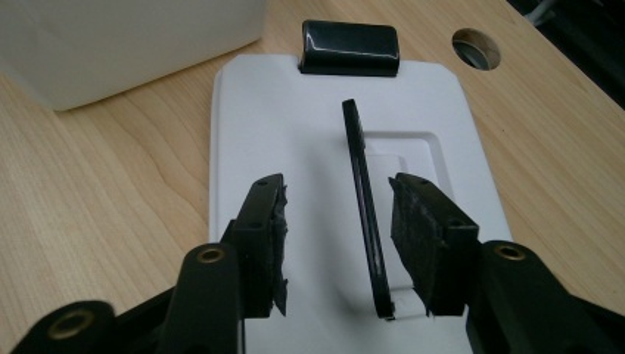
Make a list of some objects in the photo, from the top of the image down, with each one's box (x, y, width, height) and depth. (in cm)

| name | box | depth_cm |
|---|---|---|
| white plastic box | [0, 0, 265, 111] | 16.3 |
| thin black plastic strip | [299, 21, 100, 56] | 20.6 |
| white plastic board | [209, 55, 302, 299] | 19.4 |
| thin black plastic strip | [342, 100, 52, 220] | 13.3 |

